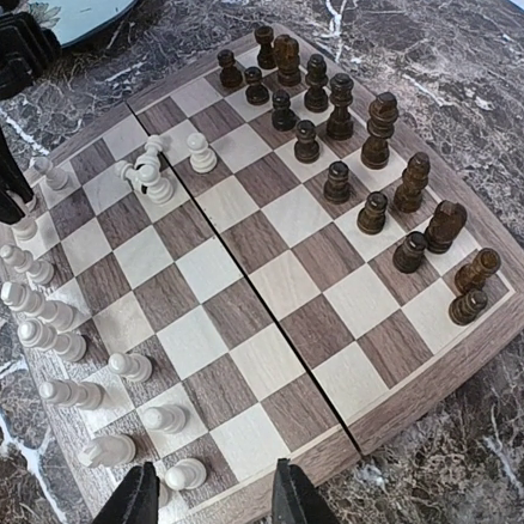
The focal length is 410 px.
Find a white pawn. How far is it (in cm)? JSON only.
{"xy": [202, 154], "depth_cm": 24.6}
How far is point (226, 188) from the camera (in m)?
0.244
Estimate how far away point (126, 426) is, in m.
0.209
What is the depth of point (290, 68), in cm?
24.8
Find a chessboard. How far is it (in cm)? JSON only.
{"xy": [279, 326], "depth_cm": 21.0}
